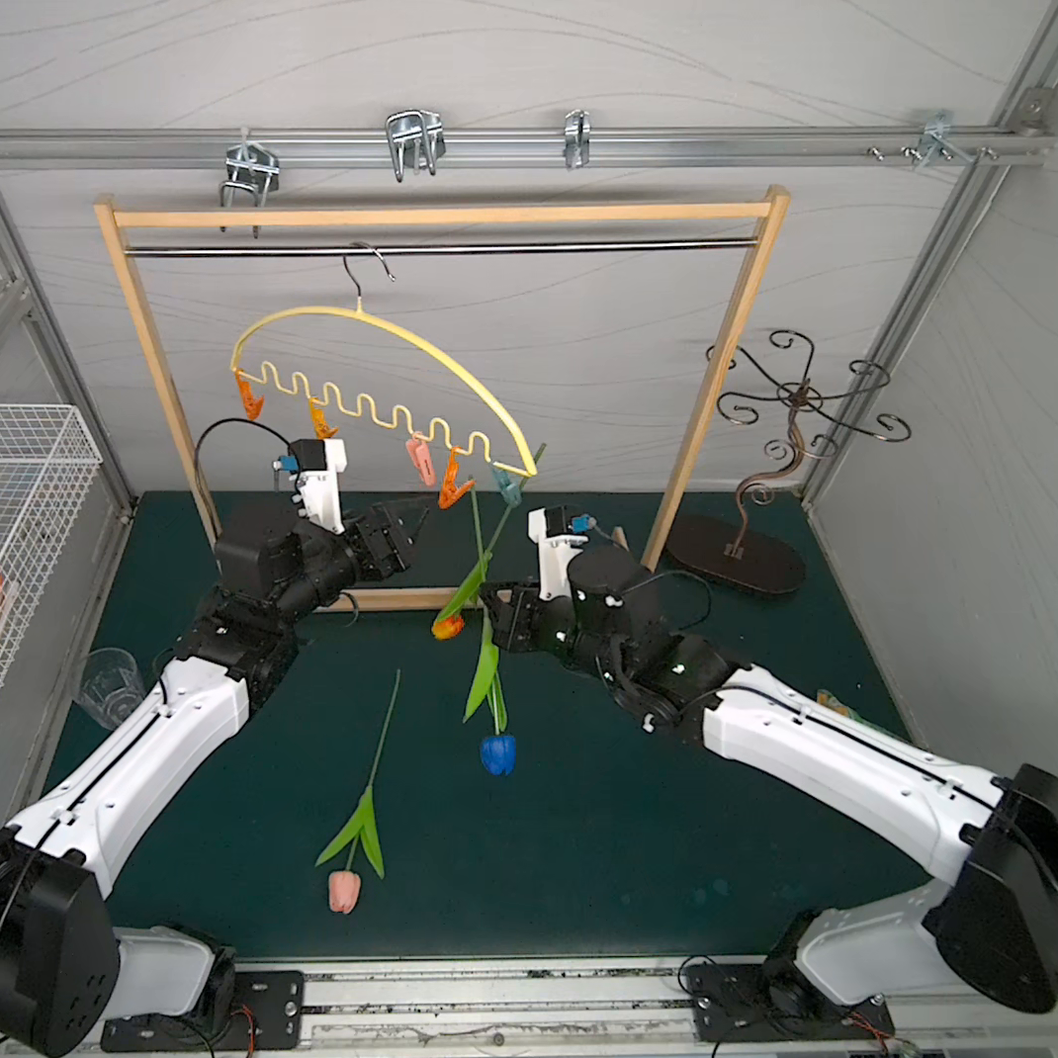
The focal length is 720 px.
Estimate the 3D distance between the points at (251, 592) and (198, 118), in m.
0.592
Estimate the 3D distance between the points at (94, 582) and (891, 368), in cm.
127.5
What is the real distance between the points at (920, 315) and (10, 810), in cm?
138.7
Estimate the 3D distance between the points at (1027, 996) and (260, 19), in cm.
103.7
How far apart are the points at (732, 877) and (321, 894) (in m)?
0.474
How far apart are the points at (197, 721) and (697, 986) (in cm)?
60.5
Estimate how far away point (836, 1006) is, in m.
0.629
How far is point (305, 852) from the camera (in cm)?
84.1
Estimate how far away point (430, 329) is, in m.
0.720
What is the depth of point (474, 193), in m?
0.892
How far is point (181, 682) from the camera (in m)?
0.549
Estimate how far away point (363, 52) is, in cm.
78.3
